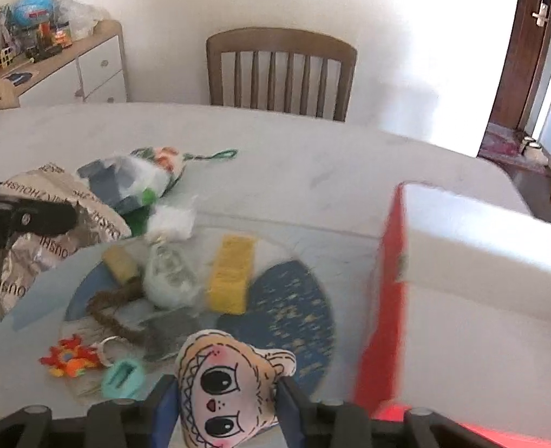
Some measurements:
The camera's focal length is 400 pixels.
Which has the lower depth value, pixel 174,19 or pixel 390,373?
pixel 390,373

Which has the lower depth value, pixel 354,202 or pixel 306,332?
pixel 306,332

Which has the lower depth value, pixel 519,155 or pixel 335,384?
pixel 335,384

camera to pixel 484,123 distance pls
Use centimetres.
129.1

need distance pixel 390,373 to pixel 174,19
Use centimetres.
130.9

What is the distance between pixel 306,332 and pixel 484,123, measured point to point in centimetres?
129.2

